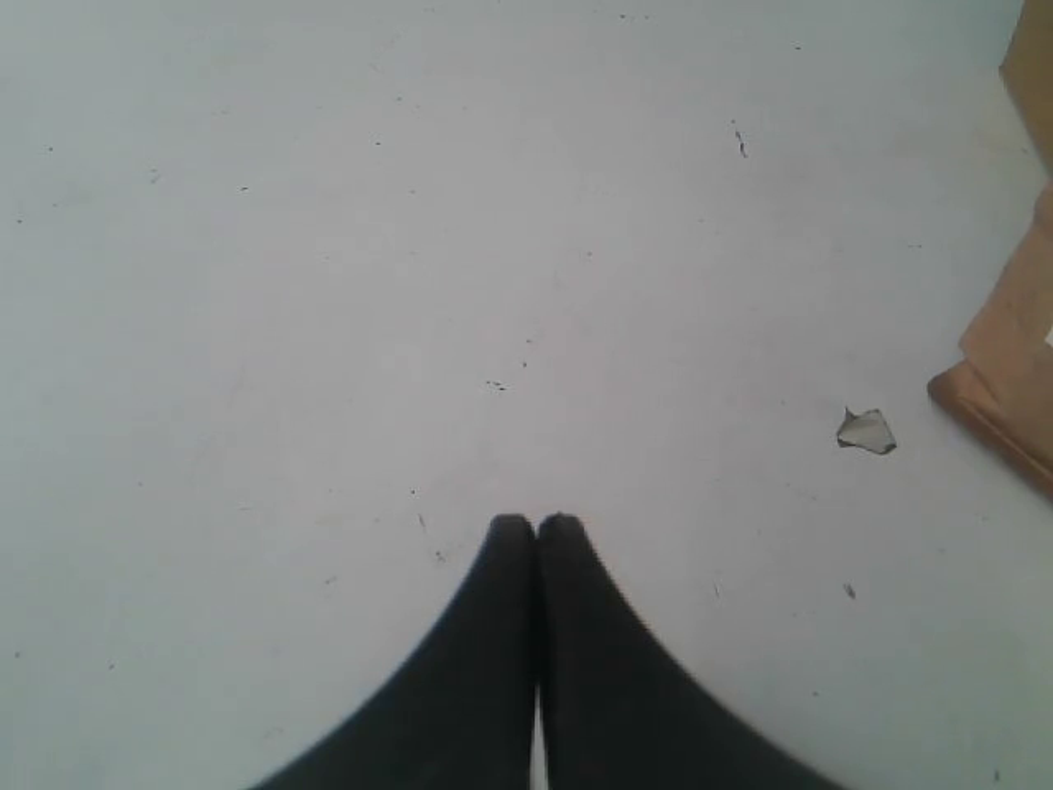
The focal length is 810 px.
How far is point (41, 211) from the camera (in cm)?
44.3
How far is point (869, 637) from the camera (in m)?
0.251
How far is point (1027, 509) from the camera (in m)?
0.283
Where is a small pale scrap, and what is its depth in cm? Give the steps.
Location: (867, 432)
Opposite edges: (838, 430), (890, 433)
Apparent size = √((890 - 838)² + (433 - 430)²) = 52 px
Real size ≈ 1.9 cm
Distance from the camera = focal length · real size / apparent size = 810 · 1.9 / 52 = 29.6 cm
